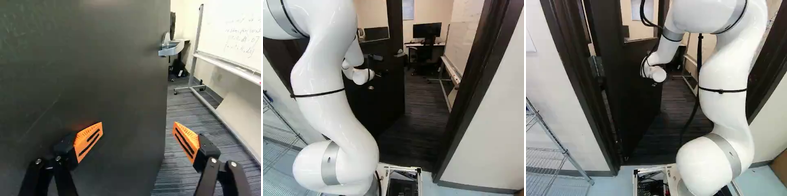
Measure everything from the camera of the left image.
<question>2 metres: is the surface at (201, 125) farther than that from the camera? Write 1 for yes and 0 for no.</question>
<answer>0</answer>
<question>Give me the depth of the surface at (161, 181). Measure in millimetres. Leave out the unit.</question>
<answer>844</answer>
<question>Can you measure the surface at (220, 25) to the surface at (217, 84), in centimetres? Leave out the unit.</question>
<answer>84.0</answer>
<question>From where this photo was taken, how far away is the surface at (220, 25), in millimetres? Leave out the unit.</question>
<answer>969</answer>
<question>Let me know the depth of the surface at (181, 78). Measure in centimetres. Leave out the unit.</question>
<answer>237.2</answer>
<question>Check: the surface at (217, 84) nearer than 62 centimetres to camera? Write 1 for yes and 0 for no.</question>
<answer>0</answer>
